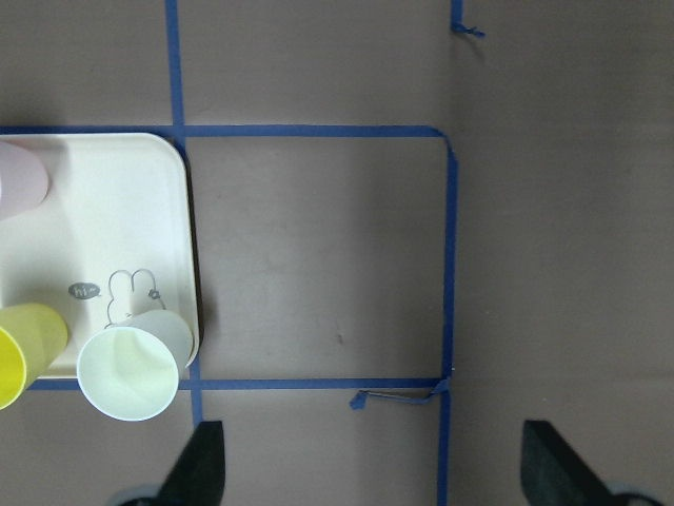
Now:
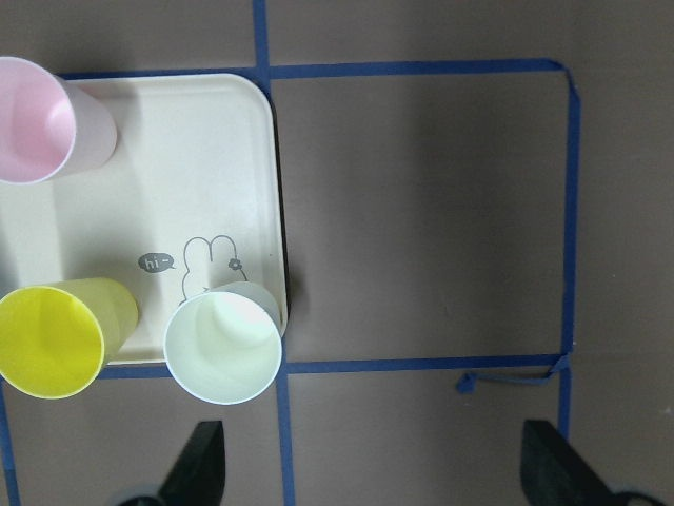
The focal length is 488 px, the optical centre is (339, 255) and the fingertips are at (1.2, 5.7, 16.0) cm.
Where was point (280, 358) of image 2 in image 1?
[179, 381]
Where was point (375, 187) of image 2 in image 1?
[277, 231]
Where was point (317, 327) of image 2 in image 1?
[227, 349]
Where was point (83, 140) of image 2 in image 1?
[16, 188]
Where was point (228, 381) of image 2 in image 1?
[137, 400]
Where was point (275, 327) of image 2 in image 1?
[172, 355]
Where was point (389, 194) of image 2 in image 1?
[289, 238]
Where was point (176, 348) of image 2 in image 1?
[90, 371]
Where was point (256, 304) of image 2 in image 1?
[155, 337]
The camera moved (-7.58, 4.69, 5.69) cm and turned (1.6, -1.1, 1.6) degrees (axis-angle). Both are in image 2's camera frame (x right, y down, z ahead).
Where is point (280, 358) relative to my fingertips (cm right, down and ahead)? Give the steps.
Same point in image 1: (179, 381)
Lens distortion: small
Corrected for the turn = (179, 381) rotated by (-1.6, 1.1, -1.6) degrees = (192, 399)
Parallax in x = 192 − 280 = -88 px
Pixels from centre = 192 − 339 = -147 px
Depth = (focal length × move right − pixels from centre × move ahead) ÷ parallax = (488 × (-7.58) − (-147) × 5.69) ÷ (-88) = (-3699.04 − (-836.43)) ÷ (-88) = -2862.61 ÷ (-88) = 32.5 cm
Right of the camera = (x − centre x) × depth ÷ focal length = (280 − 339) × 32.5 ÷ 488 = -3.9 cm
Down from the camera = (y − centre y) × depth ÷ focal length = (358 − 255) × 32.5 ÷ 488 = 6.9 cm
Offset = (right, down, depth) − fingertips = (-3.9, 6.9, 32.5) − (1.2, 5.7, 16.0) = (-5.1, 1.2, 16.5) cm
Would closing now pinch that exact spot? no
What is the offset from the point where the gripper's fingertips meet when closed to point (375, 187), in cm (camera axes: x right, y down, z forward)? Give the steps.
Same point in image 1: (277, 231)
Lens distortion: small
Corrected for the turn = (277, 231) rotated by (-1.6, 1.1, -1.6) degrees = (286, 246)
Parallax in x = 286 − 375 = -89 px
Pixels from centre = 286 − 339 = -53 px
Depth = (focal length × move right − pixels from centre × move ahead) ÷ parallax = (488 × (-7.58) − (-53) × 5.69) ÷ (-89) = (-3699.04 − (-301.57)) ÷ (-89) = -3397.47 ÷ (-89) = 38.2 cm
Right of the camera = (x − centre x) × depth ÷ focal length = (375 − 339) × 38.2 ÷ 488 = 2.8 cm
Down from the camera = (y − centre y) × depth ÷ focal length = (187 − 255) × 38.2 ÷ 488 = -5.3 cm
Offset = (right, down, depth) − fingertips = (2.8, -5.3, 38.2) − (1.2, 5.7, 16.0) = (1.6, -11.0, 22.2) cm
Would closing now pinch that exact spot? no
